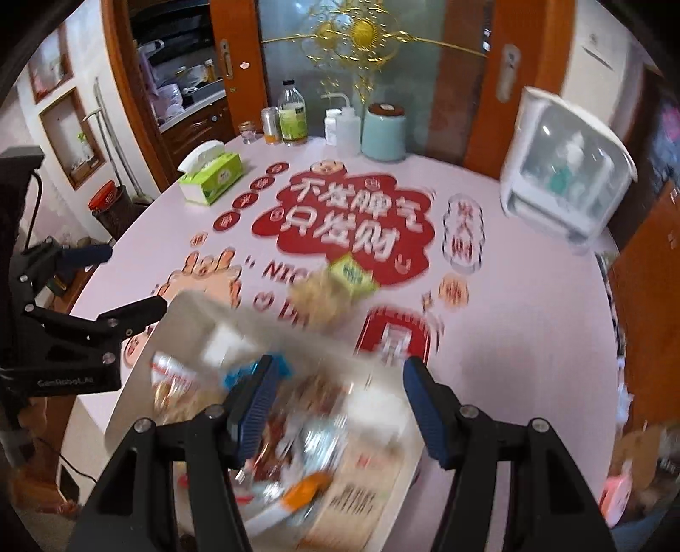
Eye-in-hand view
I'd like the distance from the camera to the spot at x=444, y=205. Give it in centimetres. 48.6cm.
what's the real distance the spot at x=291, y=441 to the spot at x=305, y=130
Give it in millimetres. 715mm.
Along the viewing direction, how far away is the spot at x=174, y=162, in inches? 45.0in.
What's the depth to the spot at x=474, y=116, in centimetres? 47.5cm.
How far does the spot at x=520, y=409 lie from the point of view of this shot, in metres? 0.268m.
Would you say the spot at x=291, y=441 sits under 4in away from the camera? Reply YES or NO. NO.
